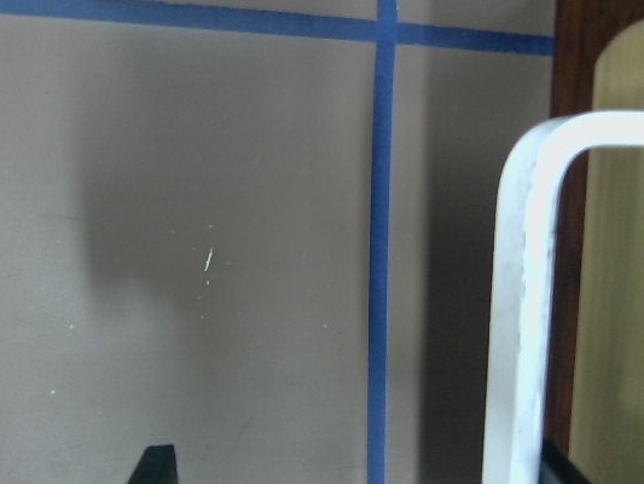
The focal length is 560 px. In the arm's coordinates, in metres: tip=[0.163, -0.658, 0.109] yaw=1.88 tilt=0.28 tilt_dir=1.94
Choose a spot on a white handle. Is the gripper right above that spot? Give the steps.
White handle: pixel (539, 161)
Going straight down, the gripper lands at: (263, 353)
Error right in the picture ~ 0.047 m
Error up in the picture ~ 0.081 m
Picture right, in the arm's axes = (cos(yaw), sin(yaw)) = (cos(1.88), sin(1.88)) = (-0.304, 0.953)
Picture up, in the arm's axes = (-sin(yaw), cos(yaw)) = (-0.953, -0.304)
Move = error right * picture right + error up * picture up = 0.047 * (-0.304, 0.953) + 0.081 * (-0.953, -0.304) = (-0.091, 0.020) m
Goal = tip + move = (0.163, -0.658) + (-0.091, 0.020) = (0.072, -0.638) m
Distance to move = sqrt((-0.091)**2 + 0.020**2) = 0.093 m
Lined up (within 0.02 m)? 0.093 >= 0.02, so no
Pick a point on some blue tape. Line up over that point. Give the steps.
Blue tape: pixel (415, 34)
Going straight down, the gripper lands at: (263, 353)
Error right in the picture ~ 0.078 m
Error up in the picture ~ 0.150 m
Picture right, in the arm's axes = (cos(yaw), sin(yaw)) = (cos(1.88), sin(1.88)) = (-0.304, 0.953)
Picture up, in the arm's axes = (-sin(yaw), cos(yaw)) = (-0.953, -0.304)
Move = error right * picture right + error up * picture up = 0.078 * (-0.304, 0.953) + 0.150 * (-0.953, -0.304) = (-0.167, 0.029) m
Goal = tip + move = (0.163, -0.658) + (-0.167, 0.029) = (-0.004, -0.629) m
Distance to move = sqrt((-0.167)**2 + 0.029**2) = 0.169 m
Lined up before the move (within 0.02 m)? 0.169 >= 0.02, so no
